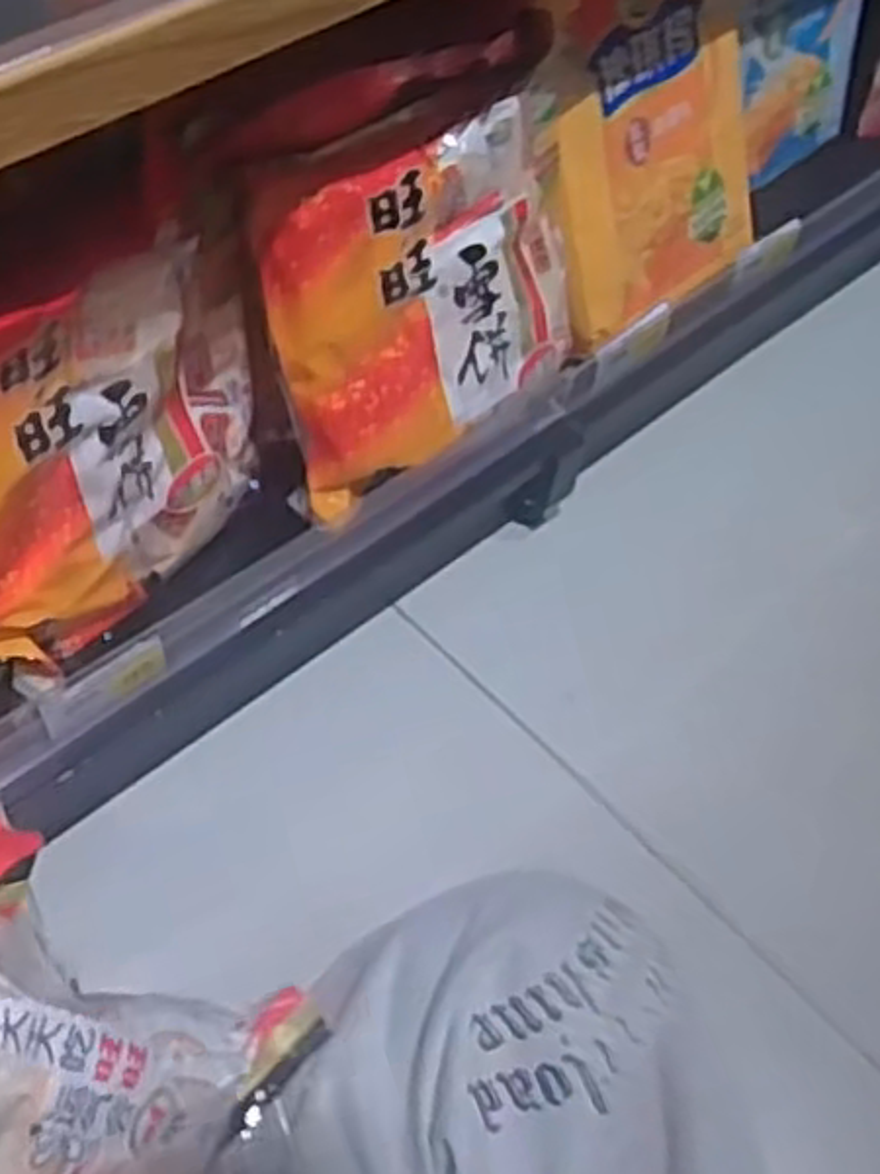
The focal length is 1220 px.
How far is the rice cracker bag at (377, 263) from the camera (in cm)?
73.7
